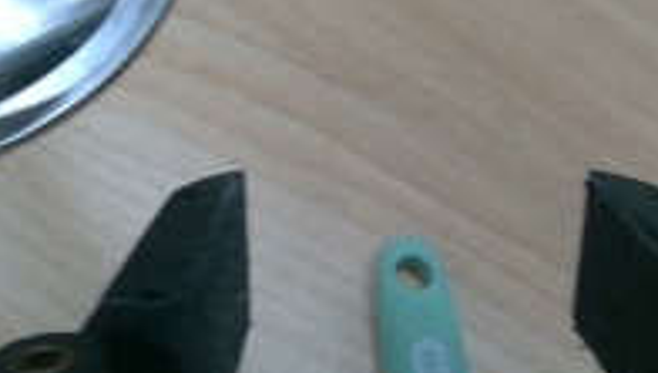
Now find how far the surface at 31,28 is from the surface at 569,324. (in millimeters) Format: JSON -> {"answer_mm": 138}
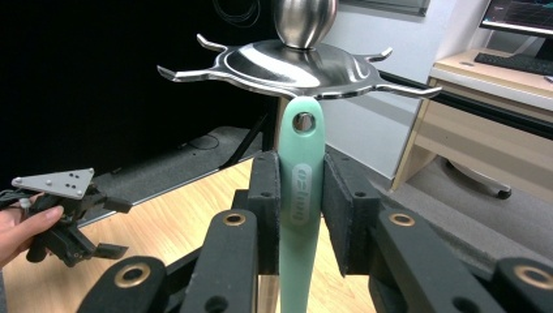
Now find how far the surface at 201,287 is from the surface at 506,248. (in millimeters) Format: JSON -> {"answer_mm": 1754}
